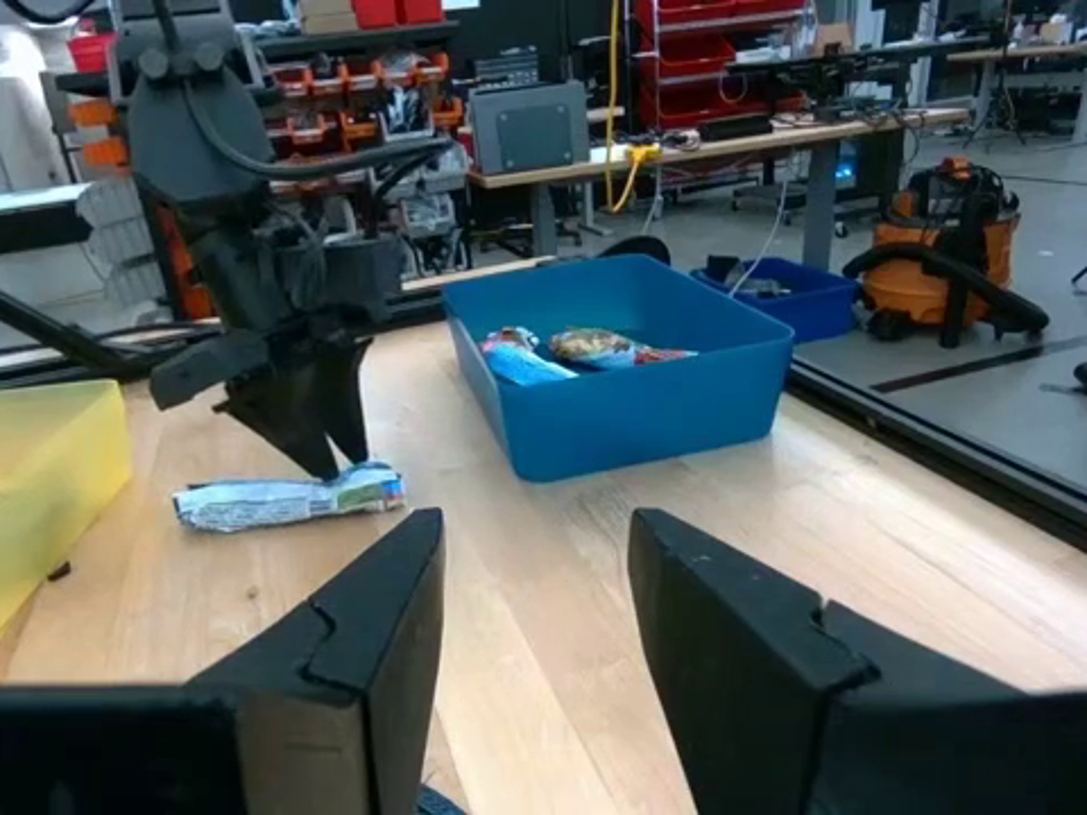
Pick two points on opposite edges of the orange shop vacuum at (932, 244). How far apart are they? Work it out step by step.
Physical size ≈ 56.8 cm
Endpoints: (915, 175), (957, 342)
Apparent size = sqrt((957 - 915)^2 + (342 - 175)^2) = 172 px
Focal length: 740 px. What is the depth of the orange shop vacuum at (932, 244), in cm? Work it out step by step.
Distance = focal length * physical size / apparent size = 740 * 56.8 / 172 = 244.4 cm
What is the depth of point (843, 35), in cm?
331.7
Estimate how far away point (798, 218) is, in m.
3.408
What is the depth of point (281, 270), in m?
0.409
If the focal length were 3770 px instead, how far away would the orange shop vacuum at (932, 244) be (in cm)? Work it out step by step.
Distance = focal length * physical size / apparent size = 3770 * 56.8 / 172 = 1245.0 cm
